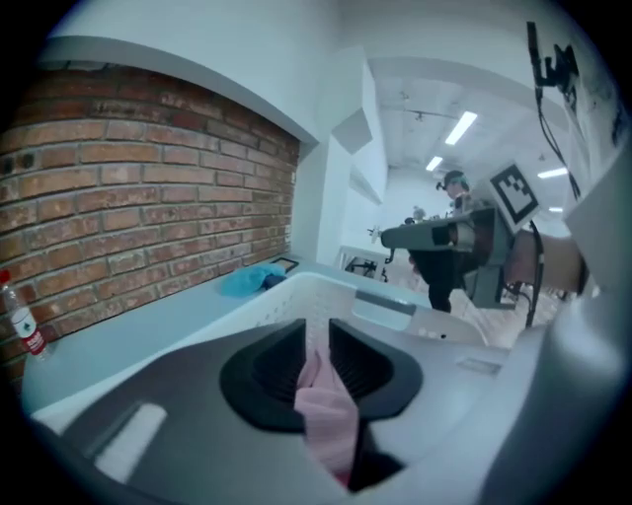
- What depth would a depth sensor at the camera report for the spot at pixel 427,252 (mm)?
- 152 mm
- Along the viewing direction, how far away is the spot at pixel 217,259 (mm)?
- 523 mm
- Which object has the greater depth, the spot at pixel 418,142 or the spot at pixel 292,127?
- the spot at pixel 418,142
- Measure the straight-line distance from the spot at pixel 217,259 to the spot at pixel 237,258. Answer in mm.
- 97 mm
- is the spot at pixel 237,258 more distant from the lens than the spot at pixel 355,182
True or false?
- false
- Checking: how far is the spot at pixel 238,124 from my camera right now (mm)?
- 437 mm
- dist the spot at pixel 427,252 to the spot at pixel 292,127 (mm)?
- 738 mm
